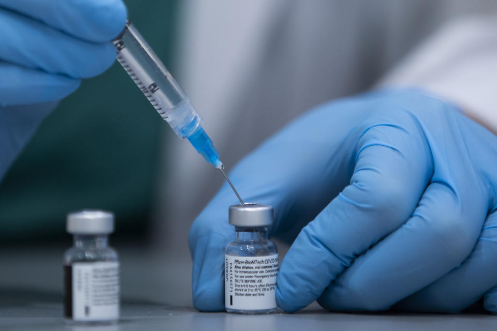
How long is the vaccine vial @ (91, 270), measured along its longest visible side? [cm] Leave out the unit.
3.2

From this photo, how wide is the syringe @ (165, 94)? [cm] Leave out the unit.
1.2

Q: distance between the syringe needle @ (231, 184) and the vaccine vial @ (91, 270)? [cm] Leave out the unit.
6.5

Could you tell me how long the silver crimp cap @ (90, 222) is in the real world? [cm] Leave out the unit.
1.4

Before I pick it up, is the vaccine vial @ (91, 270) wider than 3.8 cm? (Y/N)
N

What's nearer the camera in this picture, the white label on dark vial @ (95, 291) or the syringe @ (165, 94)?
white label on dark vial

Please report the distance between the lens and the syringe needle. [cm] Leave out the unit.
26.8

